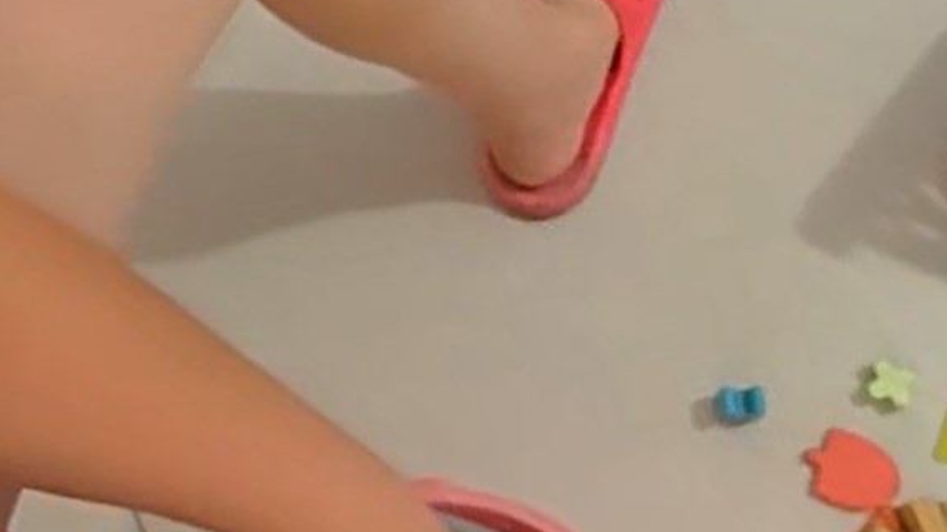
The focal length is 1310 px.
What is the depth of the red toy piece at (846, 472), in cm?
76.8
